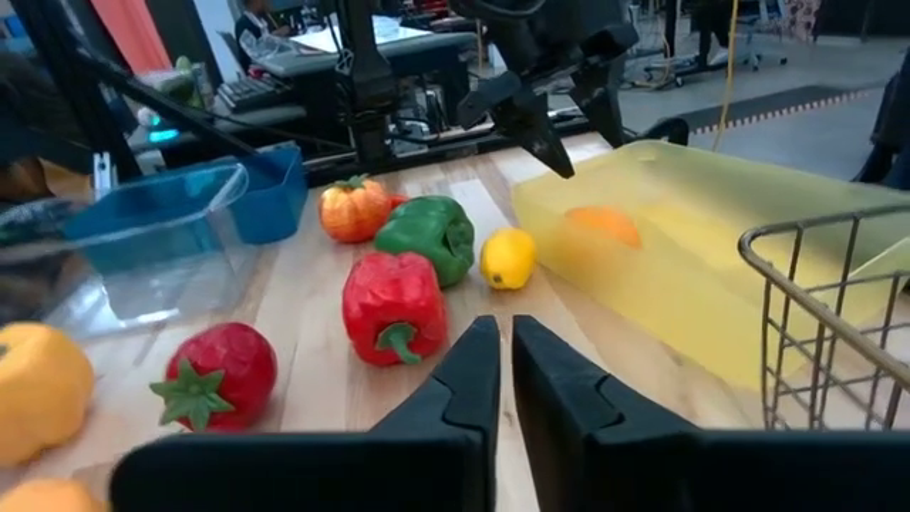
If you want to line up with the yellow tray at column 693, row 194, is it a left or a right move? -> Right.
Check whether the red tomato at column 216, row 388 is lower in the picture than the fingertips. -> Yes.
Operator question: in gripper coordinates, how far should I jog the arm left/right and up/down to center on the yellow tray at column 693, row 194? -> Right: 22.4 cm; down: 4.6 cm.
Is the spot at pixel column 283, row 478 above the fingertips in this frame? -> No.
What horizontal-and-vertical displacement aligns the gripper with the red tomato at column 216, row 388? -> Left: 15.7 cm; down: 11.2 cm.
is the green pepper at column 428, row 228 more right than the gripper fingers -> No.
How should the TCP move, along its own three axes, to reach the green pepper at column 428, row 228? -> Left: 3.9 cm; down: 5.5 cm; forward: 27.3 cm.
